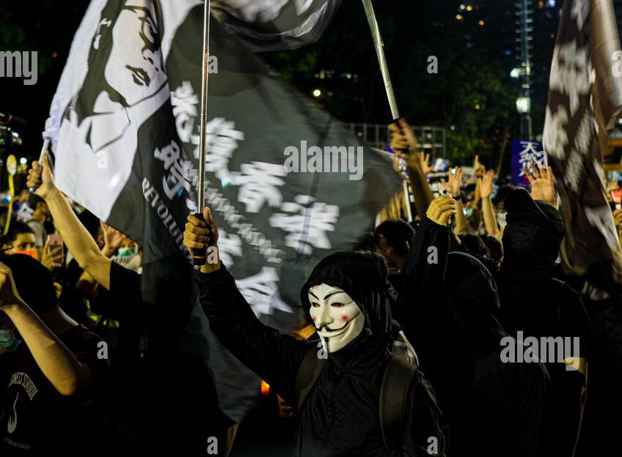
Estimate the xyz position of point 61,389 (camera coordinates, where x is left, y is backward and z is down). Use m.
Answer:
(0.98, -3.69, 0.63)

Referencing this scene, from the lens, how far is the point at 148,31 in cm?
505

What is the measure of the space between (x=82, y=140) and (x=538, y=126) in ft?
149

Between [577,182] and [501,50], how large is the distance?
42516mm

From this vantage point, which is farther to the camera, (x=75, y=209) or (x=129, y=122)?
(x=75, y=209)

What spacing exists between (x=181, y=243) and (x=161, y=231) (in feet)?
0.42

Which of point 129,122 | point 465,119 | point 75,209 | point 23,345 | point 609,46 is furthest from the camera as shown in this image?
point 465,119

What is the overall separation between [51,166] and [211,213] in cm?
136

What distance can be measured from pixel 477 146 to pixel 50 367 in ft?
133

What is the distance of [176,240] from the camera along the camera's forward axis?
4.60m

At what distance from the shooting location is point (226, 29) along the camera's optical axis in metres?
4.94

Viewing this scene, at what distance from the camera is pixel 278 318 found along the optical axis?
439 cm

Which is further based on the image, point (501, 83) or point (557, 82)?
point (501, 83)

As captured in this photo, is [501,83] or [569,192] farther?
[501,83]

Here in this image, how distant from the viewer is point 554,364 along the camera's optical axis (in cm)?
484

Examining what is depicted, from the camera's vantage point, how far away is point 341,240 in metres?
4.46

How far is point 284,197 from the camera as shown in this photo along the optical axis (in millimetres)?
4515

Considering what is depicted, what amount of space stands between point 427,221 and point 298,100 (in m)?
1.07

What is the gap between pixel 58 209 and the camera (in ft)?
16.8

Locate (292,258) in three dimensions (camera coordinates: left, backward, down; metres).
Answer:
(0.09, -4.46, 0.14)

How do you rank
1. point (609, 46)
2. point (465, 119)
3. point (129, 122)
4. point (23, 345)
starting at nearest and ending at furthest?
point (23, 345) → point (129, 122) → point (609, 46) → point (465, 119)

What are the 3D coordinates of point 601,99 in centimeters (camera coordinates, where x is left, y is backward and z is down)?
(-184, -585, -82)

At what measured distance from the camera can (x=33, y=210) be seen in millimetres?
13892
